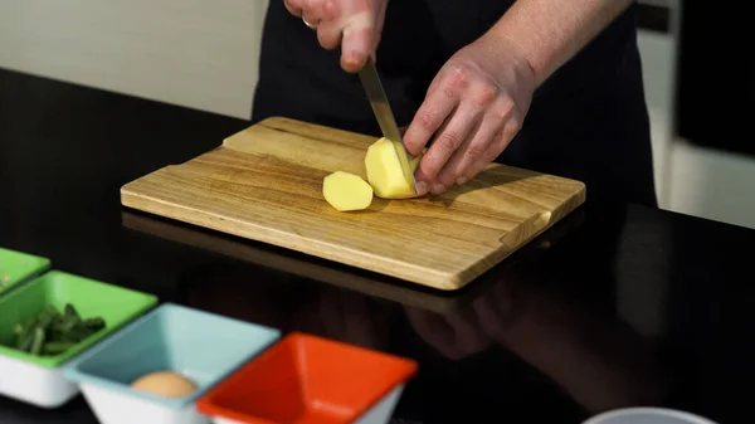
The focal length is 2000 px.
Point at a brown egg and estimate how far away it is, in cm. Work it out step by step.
Location: (165, 384)
Edges: (132, 383), (195, 386)
Size in the image = √((195 − 132)² + (386 − 383)²) = 63 px
True size ≈ 4.8 cm
Distance = focal length × true size ÷ size in the image = 2000 × 4.8 ÷ 63 = 152.4 cm
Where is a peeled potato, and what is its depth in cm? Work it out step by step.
Location: (388, 171)
Edges: (374, 142), (403, 198)
Size in the image = √((403 − 374)² + (198 − 142)²) = 63 px
True size ≈ 5.9 cm
Distance = focal length × true size ÷ size in the image = 2000 × 5.9 ÷ 63 = 187.3 cm
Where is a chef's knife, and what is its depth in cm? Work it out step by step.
Location: (385, 116)
Edges: (368, 58), (415, 191)
Size in the image = √((415 − 368)² + (191 − 58)²) = 141 px
True size ≈ 13.4 cm
Distance = focal length × true size ÷ size in the image = 2000 × 13.4 ÷ 141 = 190.1 cm
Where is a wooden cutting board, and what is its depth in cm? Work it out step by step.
Location: (366, 239)
Edges: (128, 183), (578, 205)
Size in the image = √((578 − 128)² + (205 − 183)²) = 451 px
True size ≈ 42.8 cm
Distance = focal length × true size ÷ size in the image = 2000 × 42.8 ÷ 451 = 189.8 cm
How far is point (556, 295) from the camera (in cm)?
176.8
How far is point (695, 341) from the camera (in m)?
1.693
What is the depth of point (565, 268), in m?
1.823
